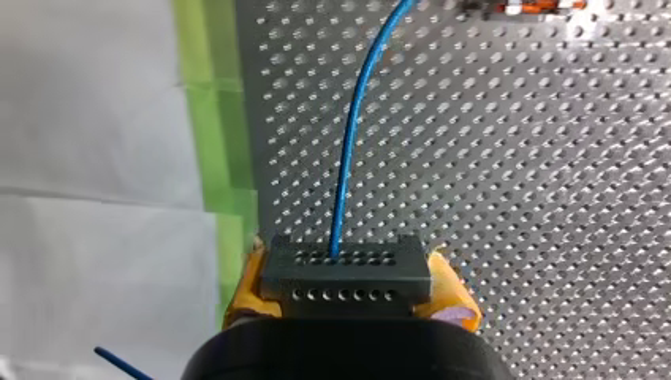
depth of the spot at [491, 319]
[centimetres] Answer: 48.5 cm
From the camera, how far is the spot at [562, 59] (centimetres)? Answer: 38.5 cm
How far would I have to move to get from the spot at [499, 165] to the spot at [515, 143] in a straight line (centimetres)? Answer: 2.4 cm
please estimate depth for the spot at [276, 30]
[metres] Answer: 0.393 m
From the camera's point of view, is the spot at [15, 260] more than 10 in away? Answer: Yep
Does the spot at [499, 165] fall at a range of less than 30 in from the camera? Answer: Yep
